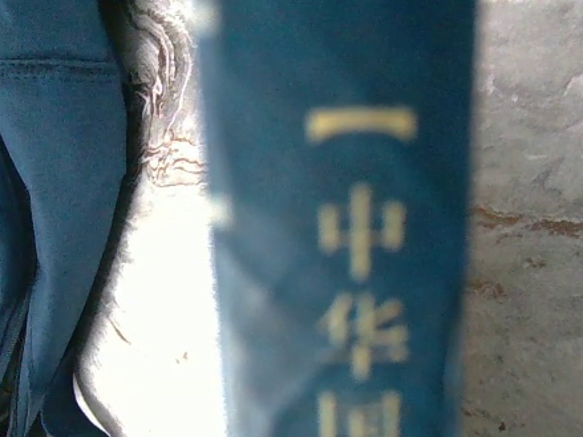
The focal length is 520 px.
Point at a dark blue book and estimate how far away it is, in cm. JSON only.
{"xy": [336, 71], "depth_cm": 4.0}
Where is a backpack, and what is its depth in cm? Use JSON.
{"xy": [21, 104], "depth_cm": 18.8}
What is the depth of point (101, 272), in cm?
27.0
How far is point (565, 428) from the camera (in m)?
0.108
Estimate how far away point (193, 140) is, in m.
0.202
